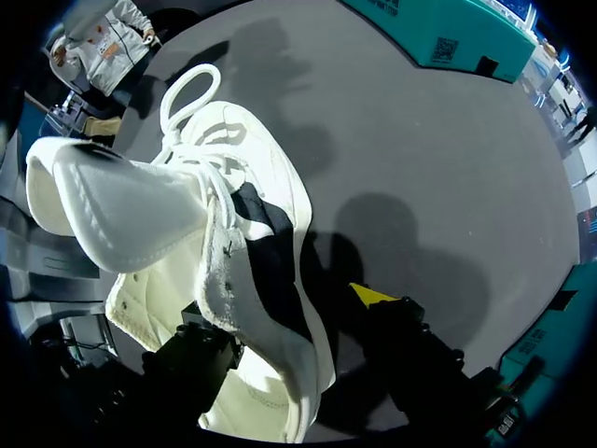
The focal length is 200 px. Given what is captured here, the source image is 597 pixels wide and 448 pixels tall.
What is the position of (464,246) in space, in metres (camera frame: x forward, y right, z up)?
(0.136, 0.153, -0.029)

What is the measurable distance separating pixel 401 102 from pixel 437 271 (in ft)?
0.596

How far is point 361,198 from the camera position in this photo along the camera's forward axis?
0.538ft

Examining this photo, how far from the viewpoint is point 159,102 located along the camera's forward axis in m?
0.267

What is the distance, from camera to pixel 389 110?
0.580ft

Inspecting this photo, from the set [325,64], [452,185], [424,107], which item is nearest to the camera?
[452,185]

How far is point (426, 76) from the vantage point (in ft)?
0.586

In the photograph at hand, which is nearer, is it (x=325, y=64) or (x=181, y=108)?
(x=325, y=64)

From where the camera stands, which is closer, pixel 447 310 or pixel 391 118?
pixel 447 310

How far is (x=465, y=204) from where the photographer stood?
0.143m

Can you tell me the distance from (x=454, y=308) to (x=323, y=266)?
0.446 ft

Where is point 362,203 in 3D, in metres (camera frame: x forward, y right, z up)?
(0.163, 0.053, 0.011)

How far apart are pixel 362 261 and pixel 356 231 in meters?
0.025

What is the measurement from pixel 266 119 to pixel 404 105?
157 mm

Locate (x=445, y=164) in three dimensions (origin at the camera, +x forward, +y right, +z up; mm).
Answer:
(155, 145, 51)

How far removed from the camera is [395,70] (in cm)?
18.7

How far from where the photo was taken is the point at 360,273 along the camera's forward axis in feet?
0.498

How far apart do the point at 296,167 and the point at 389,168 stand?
0.087 meters

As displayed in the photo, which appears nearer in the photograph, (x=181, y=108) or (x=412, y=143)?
(x=412, y=143)

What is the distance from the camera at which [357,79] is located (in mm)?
192

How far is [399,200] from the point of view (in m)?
0.158

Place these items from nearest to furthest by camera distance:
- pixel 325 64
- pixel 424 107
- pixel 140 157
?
1. pixel 424 107
2. pixel 325 64
3. pixel 140 157

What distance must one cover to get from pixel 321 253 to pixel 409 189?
97 millimetres
